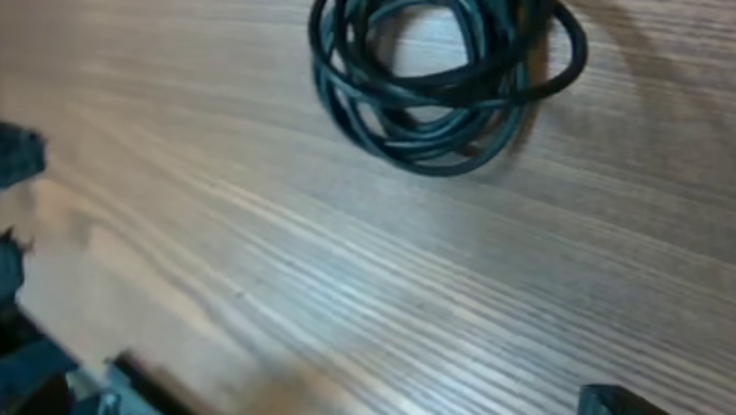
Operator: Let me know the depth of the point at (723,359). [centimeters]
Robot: It's roughly 25.8 cm from the lens.
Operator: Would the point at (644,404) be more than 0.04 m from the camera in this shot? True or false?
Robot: True
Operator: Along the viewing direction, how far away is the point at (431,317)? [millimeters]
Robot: The camera is 347 mm from the point at (431,317).
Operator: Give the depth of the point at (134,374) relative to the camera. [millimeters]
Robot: Its depth is about 563 mm.
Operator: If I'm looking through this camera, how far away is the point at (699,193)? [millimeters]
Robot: I'd estimate 252 mm.
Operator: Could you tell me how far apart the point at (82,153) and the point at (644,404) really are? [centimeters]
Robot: Straight line: 58.7 cm.
